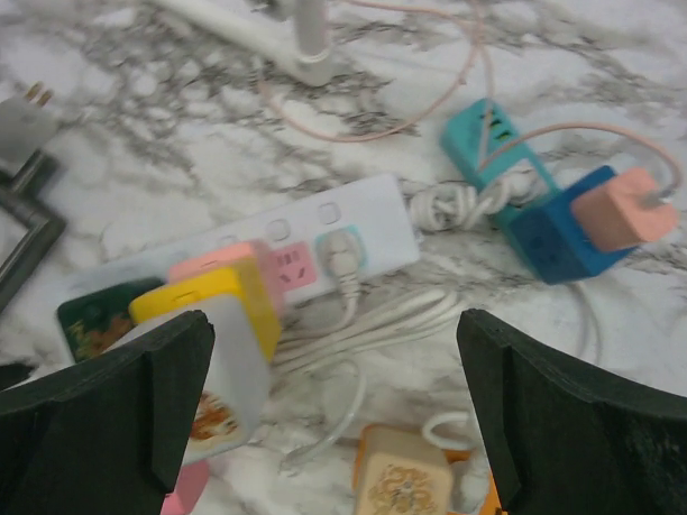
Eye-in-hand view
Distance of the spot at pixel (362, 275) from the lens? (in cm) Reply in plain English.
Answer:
The range from the camera to the spot at pixel (362, 275) is 35.0 cm.
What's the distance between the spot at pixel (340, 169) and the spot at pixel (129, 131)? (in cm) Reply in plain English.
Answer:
Going straight from the spot at pixel (340, 169) to the spot at pixel (129, 131) covers 19.7 cm.
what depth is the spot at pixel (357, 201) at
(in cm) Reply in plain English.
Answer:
The spot at pixel (357, 201) is at a depth of 35.0 cm.
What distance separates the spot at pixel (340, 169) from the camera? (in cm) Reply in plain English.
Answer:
The range from the camera to the spot at pixel (340, 169) is 39.3 cm.
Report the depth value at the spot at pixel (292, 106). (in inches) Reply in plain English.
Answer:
The estimated depth of the spot at pixel (292, 106) from the camera is 15.8 in.
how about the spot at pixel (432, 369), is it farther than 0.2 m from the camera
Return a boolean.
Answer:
true
